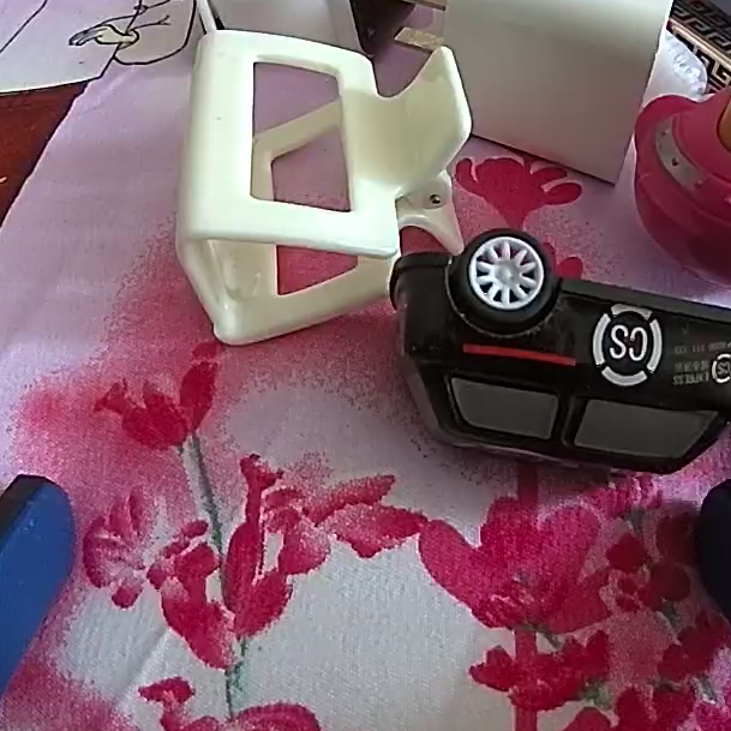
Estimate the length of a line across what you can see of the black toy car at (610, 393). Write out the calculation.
True size ≈ 2.4 cm
Endpoints: (599, 465), (627, 289)
Size in the image = √((627 - 599)² + (465 - 289)²) = 178 px
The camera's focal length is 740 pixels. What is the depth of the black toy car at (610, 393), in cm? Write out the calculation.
Depth = focal length × true size / size in the image = 740 × 2.4 / 178 = 10.0 cm
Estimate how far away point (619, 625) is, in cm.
9.3
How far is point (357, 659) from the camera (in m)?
0.091
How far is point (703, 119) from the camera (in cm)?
11.4
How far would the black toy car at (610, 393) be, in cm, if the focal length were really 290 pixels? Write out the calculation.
Depth = focal length × true size / size in the image = 290 × 2.4 / 178 = 3.9 cm
